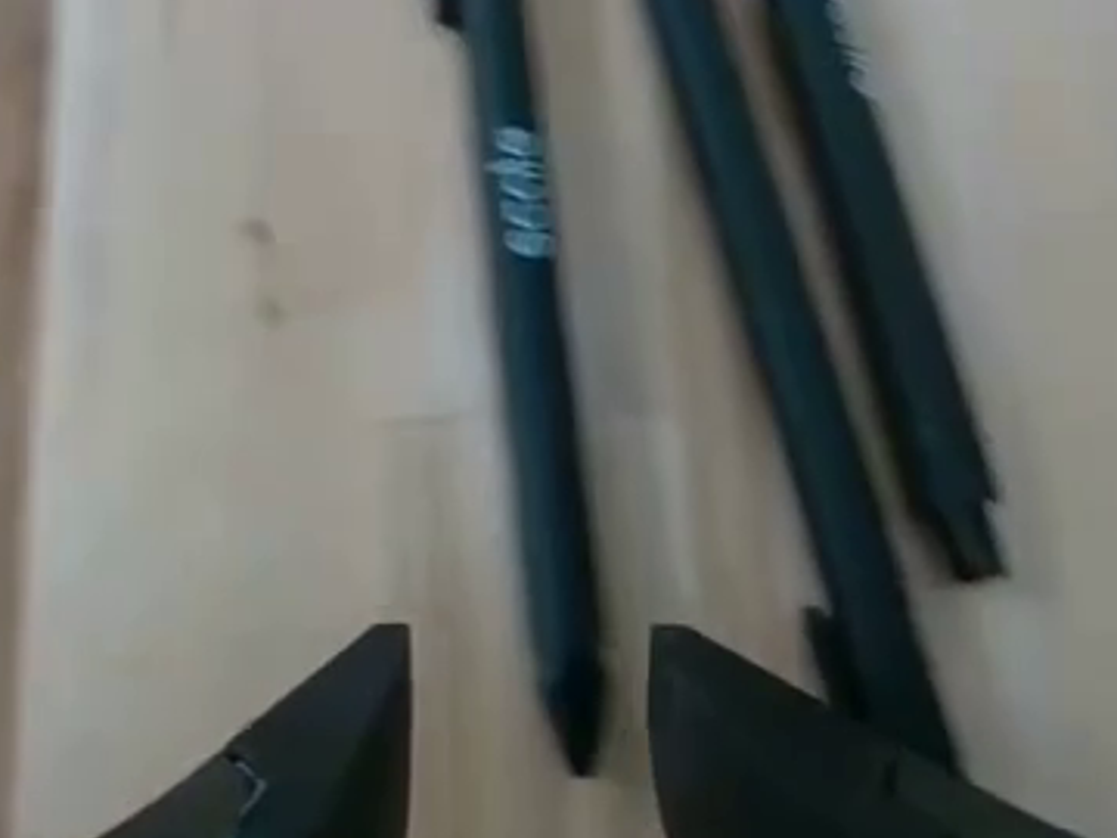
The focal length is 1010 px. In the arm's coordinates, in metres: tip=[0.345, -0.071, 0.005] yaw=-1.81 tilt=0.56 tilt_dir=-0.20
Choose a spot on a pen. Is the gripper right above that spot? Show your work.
Pen: at (550, 405)
Where the gripper would land: (543, 681)
Gap right in the picture: about 0.002 m
Gap up in the picture: about 0.034 m
Picture right, in the arm's axes = (cos(yaw), sin(yaw)) = (cos(-1.81), sin(-1.81)) = (-0.237, -0.972)
Picture up, in the arm's axes = (-sin(yaw), cos(yaw)) = (0.972, -0.237)
Move = gap right * picture right + gap up * picture up = 0.002 * (-0.237, -0.972) + 0.034 * (0.972, -0.237) = (0.033, -0.010) m
Goal = tip + move = (0.345, -0.071) + (0.033, -0.010) = (0.378, -0.081) m
Length of the move = sqrt(0.033^2 + (-0.010)^2) = 0.034 m
Lined up (within 0.02 m)? 0.034 >= 0.02, so no
